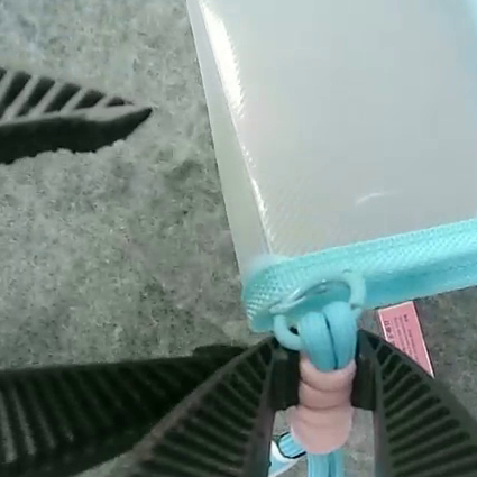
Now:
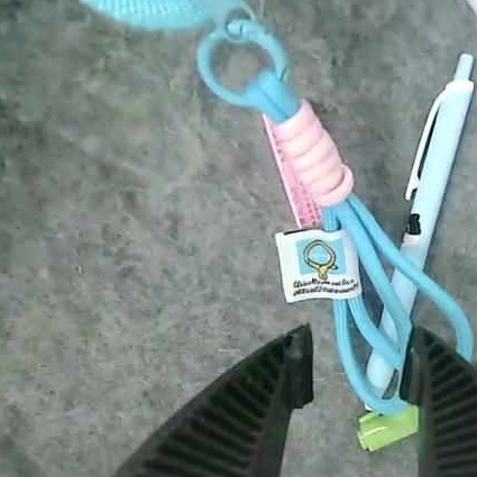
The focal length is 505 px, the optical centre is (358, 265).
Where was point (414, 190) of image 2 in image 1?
out of view
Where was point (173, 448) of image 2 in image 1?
on the gripper
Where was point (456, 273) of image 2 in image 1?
out of view
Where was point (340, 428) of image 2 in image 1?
out of view
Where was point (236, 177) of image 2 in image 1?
hidden
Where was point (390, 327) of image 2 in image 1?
out of view
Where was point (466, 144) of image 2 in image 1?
out of view
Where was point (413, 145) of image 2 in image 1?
out of view
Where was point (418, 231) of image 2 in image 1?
out of view
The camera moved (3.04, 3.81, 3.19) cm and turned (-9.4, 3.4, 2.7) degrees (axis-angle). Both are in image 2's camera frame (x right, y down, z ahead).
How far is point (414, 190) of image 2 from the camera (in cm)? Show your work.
Same point in image 1: out of view, so can't triangulate
Depth by eye ≈ 20.5 cm
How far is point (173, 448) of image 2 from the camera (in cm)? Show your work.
Same point in image 1: it moves with the camera, so can't triangulate
Depth by eye ≈ 8.8 cm
